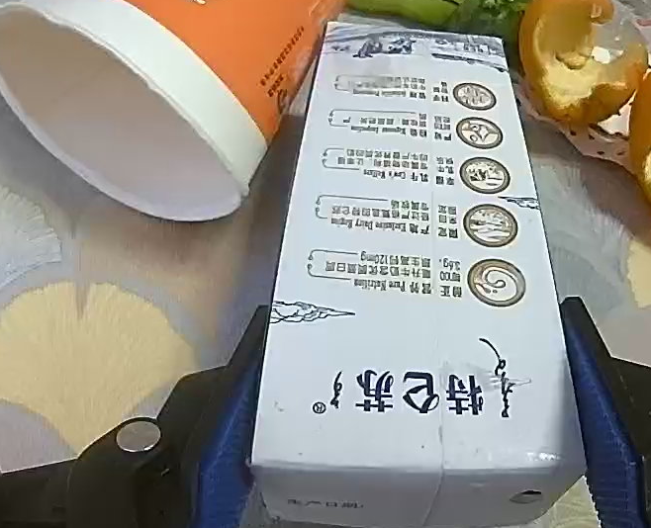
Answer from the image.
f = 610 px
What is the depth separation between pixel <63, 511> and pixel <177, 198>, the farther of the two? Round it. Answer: 0.08 m
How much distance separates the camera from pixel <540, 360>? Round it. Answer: 0.10 m
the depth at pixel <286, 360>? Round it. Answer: 0.10 m
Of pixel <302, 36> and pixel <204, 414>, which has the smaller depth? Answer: pixel <204, 414>
